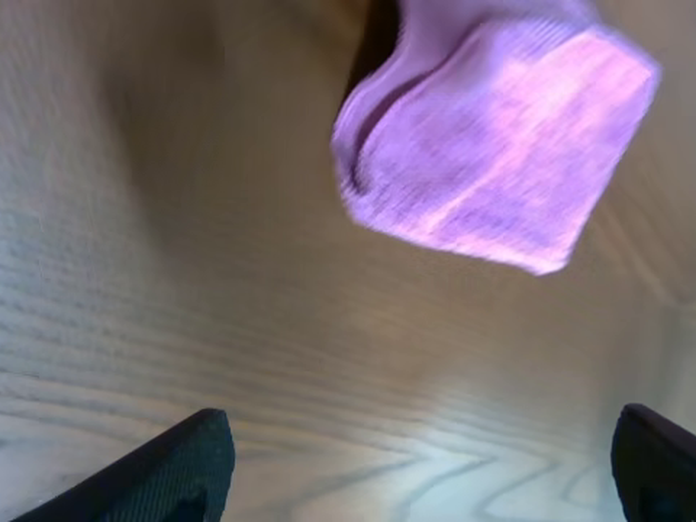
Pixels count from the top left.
[request] Given the gripper's current pointing direction, how far ahead of the fingertips is the cloth at x=486, y=125?
[A] 5.5 inches [B] 2.8 inches
[reply] [A]
[request] how to center the jaws on the cloth at x=486, y=125? left or right, up or down, how much
[A] right 1.3 inches, up 1.4 inches [B] left 1.3 inches, down 1.4 inches [C] right 1.3 inches, down 1.4 inches [D] left 1.3 inches, up 1.4 inches
[reply] [A]
